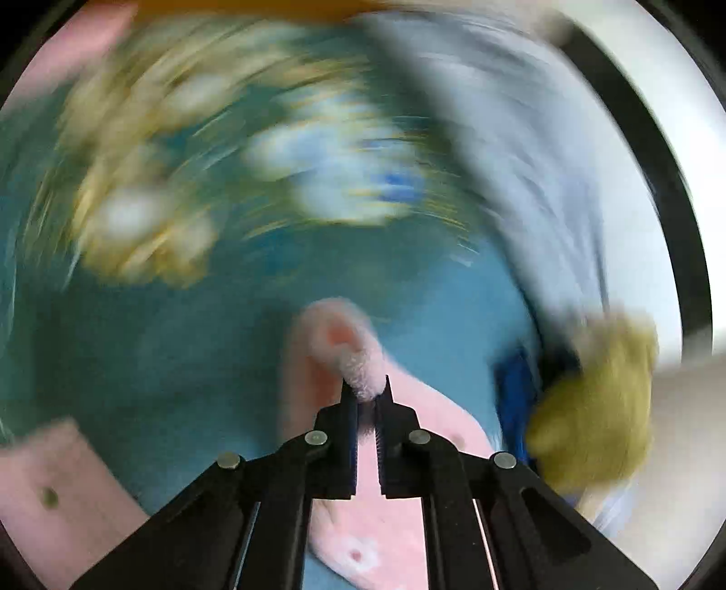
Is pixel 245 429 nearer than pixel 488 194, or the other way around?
pixel 245 429

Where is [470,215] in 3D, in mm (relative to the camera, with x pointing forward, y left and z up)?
(373, -162, 141)

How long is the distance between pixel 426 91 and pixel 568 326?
0.464 m

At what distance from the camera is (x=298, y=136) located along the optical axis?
0.230 meters

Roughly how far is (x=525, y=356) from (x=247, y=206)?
0.351 metres

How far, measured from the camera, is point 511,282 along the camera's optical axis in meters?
0.391

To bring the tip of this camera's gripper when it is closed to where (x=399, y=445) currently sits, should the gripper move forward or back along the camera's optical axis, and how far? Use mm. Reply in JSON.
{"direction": "back", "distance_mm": 49}

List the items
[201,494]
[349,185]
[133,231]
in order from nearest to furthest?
[201,494] → [133,231] → [349,185]

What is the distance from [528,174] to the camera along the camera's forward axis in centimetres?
42.9

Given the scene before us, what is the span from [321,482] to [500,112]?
0.628 meters

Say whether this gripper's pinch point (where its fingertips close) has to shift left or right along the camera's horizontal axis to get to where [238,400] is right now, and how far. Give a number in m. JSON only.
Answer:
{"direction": "left", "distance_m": 0.070}

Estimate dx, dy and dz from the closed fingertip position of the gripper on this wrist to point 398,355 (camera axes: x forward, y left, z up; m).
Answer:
(0.090, -0.030, -0.001)

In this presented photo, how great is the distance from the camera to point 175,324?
13.5cm

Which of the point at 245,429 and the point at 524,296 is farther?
the point at 524,296

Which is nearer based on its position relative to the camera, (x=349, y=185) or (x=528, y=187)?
(x=349, y=185)

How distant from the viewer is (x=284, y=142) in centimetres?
21.9

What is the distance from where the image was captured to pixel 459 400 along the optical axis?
24.8 cm

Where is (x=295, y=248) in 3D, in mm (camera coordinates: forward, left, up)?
(196, 48, 46)

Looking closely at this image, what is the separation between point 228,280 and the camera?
162 millimetres

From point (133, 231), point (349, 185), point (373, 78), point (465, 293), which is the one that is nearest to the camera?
point (133, 231)

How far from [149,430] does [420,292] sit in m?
0.241

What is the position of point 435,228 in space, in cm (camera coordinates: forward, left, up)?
(30.5, -8.6, 9.4)

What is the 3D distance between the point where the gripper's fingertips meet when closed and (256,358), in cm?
6.9

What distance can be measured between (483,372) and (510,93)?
57.6cm

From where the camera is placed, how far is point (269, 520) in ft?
0.155

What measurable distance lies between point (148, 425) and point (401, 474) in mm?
132

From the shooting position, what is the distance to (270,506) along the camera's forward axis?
5.1cm
